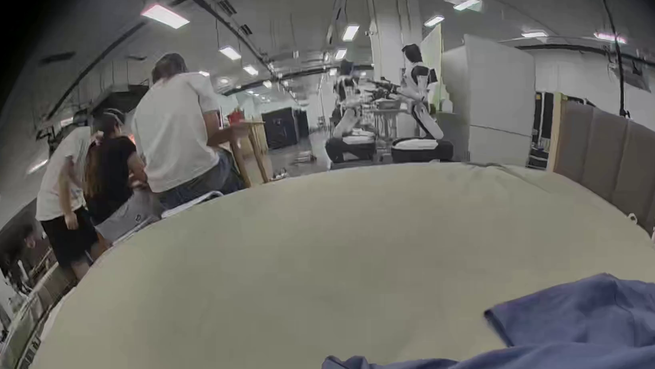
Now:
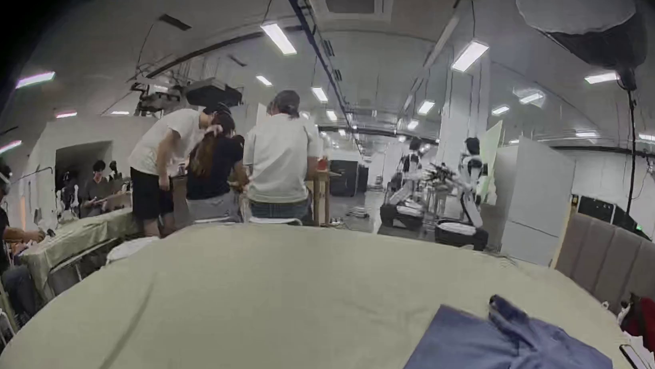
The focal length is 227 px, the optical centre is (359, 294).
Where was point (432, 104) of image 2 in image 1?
[356, 27]
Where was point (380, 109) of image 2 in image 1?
[302, 49]
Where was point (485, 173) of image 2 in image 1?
[433, 79]
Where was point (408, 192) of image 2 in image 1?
[351, 120]
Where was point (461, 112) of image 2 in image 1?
[390, 29]
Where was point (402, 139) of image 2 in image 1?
[333, 72]
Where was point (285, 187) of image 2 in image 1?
[185, 161]
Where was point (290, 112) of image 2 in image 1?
[169, 74]
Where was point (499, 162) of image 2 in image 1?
[447, 69]
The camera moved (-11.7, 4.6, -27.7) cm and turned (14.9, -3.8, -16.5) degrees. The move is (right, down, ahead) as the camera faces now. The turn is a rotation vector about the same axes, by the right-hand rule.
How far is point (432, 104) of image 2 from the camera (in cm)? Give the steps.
Same point in image 1: (356, 27)
Lens distortion: too large to triangulate
Depth ≈ 473.8 cm
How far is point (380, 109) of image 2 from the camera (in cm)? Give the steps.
Same point in image 1: (302, 49)
Lens distortion: too large to triangulate
Depth ≈ 587.0 cm
